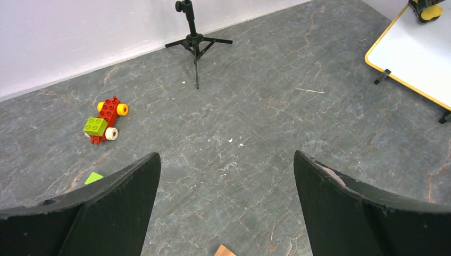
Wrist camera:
how much further does the gripper need to advance to be level with the green block at (96, 125)
(Unit: inches) -> Around 8.7 in
Tell me whether the green block at (96, 125) is left or right of the end effector. -> Left
